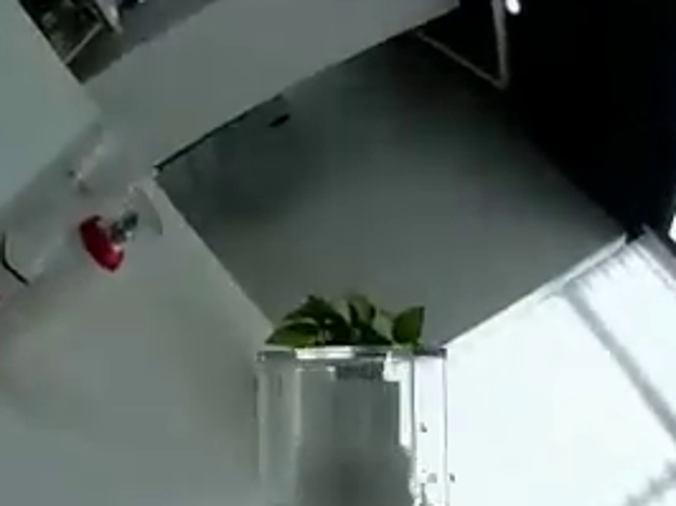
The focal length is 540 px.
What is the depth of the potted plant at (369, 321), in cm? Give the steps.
Actual span ≈ 30.8 cm
Edges: (284, 318), (423, 324)
Apparent span = √((423 - 284)² + (324 - 318)²) = 139 px
Depth = focal length · actual span / apparent span = 540 · 30.8 / 139 = 119.7 cm
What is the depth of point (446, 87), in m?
3.517
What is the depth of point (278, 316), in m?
2.924
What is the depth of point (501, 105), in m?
3.339
